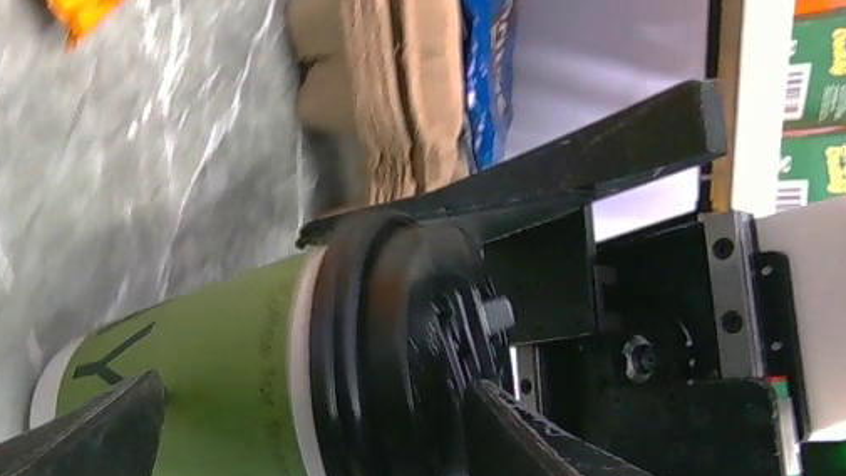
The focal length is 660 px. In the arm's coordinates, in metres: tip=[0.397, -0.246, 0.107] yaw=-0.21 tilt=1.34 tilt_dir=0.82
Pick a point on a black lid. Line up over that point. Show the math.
Black lid: at (411, 320)
Going straight down, the gripper lands at: (310, 390)
Gap right in the image ≈ -0.008 m, ignoring height (the point only appears right of the landing spot because of the viewpoint)
Gap up in the image ≈ 0.015 m
Image right, in the arm's axes = (cos(yaw), sin(yaw)) = (cos(-0.21), sin(-0.21)) = (0.978, -0.208)
Image up, in the arm's axes = (-sin(yaw), cos(yaw)) = (0.208, 0.978)
Move = gap right × image right + gap up × image up = -0.008 × (0.978, -0.208) + 0.015 × (0.208, 0.978) = (-0.005, 0.016) m
Target = tip + move = (0.397, -0.246) + (-0.005, 0.016) = (0.392, -0.230) m
Length of the move = √((-0.005)² + 0.016²) = 0.017 m
Already lined up (within 0.02 m)? 0.017 < 0.02, so yes
